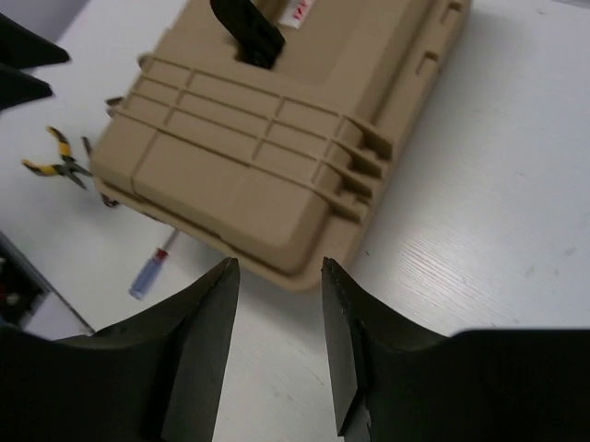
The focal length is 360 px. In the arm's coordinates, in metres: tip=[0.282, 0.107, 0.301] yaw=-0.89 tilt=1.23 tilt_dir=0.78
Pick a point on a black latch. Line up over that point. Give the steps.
Black latch: at (261, 40)
Spot straight below the gripper: (358, 318)
Gap right in the image ~ -0.038 m
Gap up in the image ~ 0.189 m
Image right, in the arm's axes = (cos(yaw), sin(yaw)) = (cos(-0.89), sin(-0.89)) = (0.629, -0.777)
Image up, in the arm's axes = (-sin(yaw), cos(yaw)) = (0.777, 0.629)
Move = gap right * image right + gap up * image up = -0.038 * (0.629, -0.777) + 0.189 * (0.777, 0.629) = (0.123, 0.148) m
Target = tip + move = (0.282, 0.107) + (0.123, 0.148) = (0.405, 0.255) m
Distance to move = sqrt(0.123**2 + 0.148**2) = 0.192 m
Lined up before moving (within 0.02 m)? 0.192 >= 0.02, so no
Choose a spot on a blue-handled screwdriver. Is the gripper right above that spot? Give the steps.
Blue-handled screwdriver: at (140, 287)
Spot straight below the gripper: (358, 318)
Gap right in the image ~ -0.295 m
Gap up in the image ~ 0.044 m
Image right, in the arm's axes = (cos(yaw), sin(yaw)) = (cos(-0.89), sin(-0.89)) = (0.629, -0.777)
Image up, in the arm's axes = (-sin(yaw), cos(yaw)) = (0.777, 0.629)
Move = gap right * image right + gap up * image up = -0.295 * (0.629, -0.777) + 0.044 * (0.777, 0.629) = (-0.151, 0.257) m
Target = tip + move = (0.282, 0.107) + (-0.151, 0.257) = (0.131, 0.364) m
Distance to move = sqrt((-0.151)**2 + 0.257**2) = 0.298 m
Lined up (within 0.02 m)? 0.298 >= 0.02, so no
